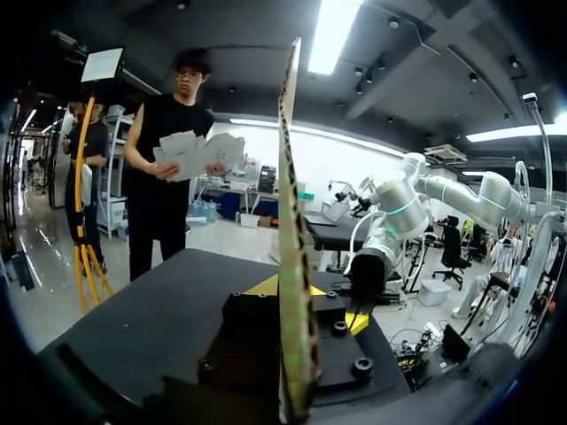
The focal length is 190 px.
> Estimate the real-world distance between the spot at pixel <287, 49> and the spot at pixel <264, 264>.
Estimated: 319.4 cm.
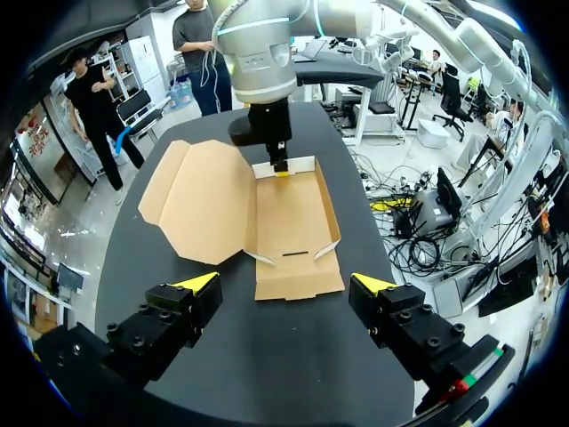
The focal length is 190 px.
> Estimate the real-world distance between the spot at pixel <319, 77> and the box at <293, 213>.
Estimated: 114.9 cm.
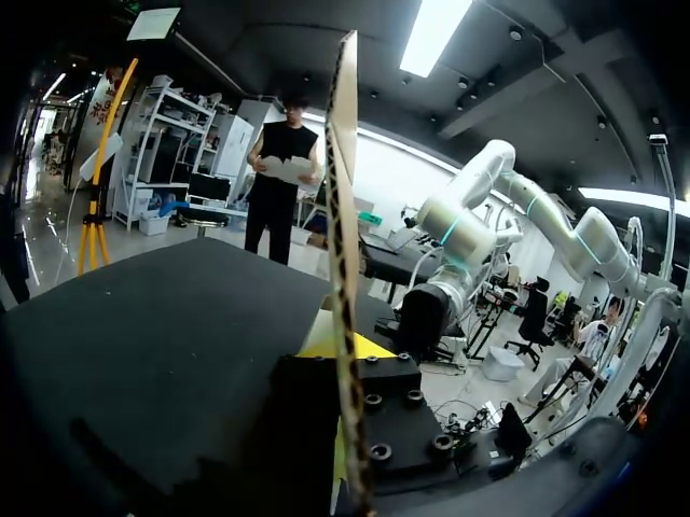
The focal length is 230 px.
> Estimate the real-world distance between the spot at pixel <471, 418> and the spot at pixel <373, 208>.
Estimated: 422.5 cm.
